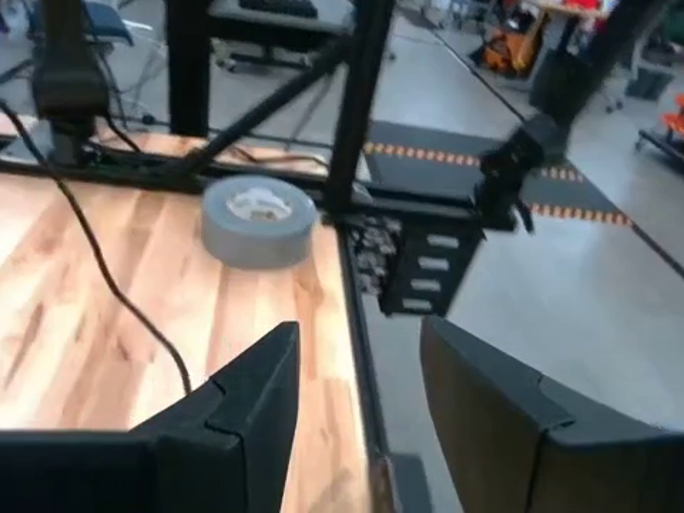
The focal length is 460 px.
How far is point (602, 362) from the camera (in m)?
1.60
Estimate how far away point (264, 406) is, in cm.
6.5
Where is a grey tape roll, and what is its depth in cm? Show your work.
Pixel: (260, 215)
Edges: (203, 222), (314, 222)
Size in the image = 314 − 203 = 111 px
Real size ≈ 12.9 cm
Distance = focal length × real size ÷ size in the image = 460 × 12.9 ÷ 111 = 53.5 cm
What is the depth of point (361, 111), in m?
0.58
